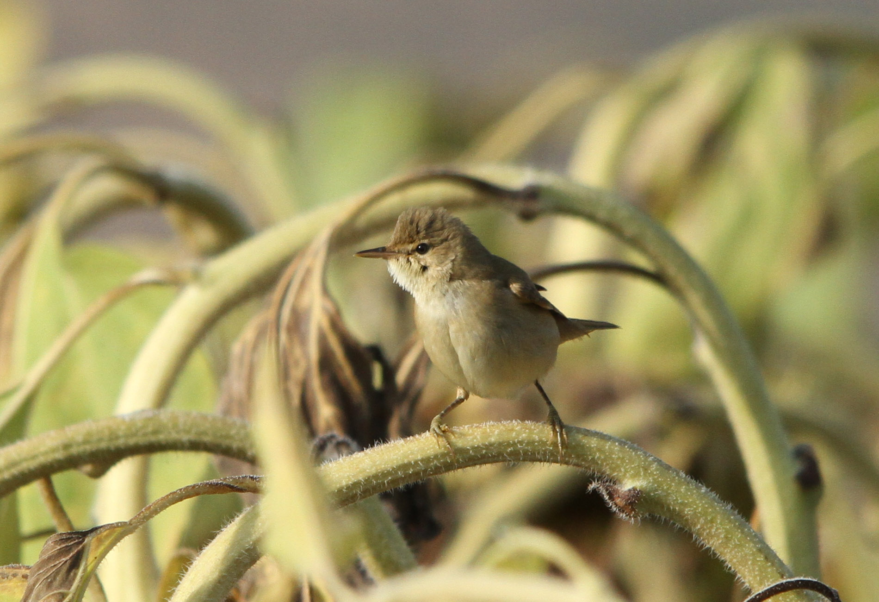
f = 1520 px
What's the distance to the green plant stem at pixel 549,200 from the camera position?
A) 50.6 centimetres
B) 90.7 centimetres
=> A) 50.6 centimetres
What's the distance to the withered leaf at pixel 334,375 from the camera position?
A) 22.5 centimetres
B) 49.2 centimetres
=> B) 49.2 centimetres
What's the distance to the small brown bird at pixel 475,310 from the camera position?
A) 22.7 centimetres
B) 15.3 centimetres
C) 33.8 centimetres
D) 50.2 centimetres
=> D) 50.2 centimetres
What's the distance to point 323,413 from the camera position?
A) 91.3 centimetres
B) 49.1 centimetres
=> B) 49.1 centimetres
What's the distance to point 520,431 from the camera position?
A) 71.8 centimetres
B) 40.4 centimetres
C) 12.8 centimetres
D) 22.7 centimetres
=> B) 40.4 centimetres
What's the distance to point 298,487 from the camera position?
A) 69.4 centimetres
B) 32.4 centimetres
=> B) 32.4 centimetres
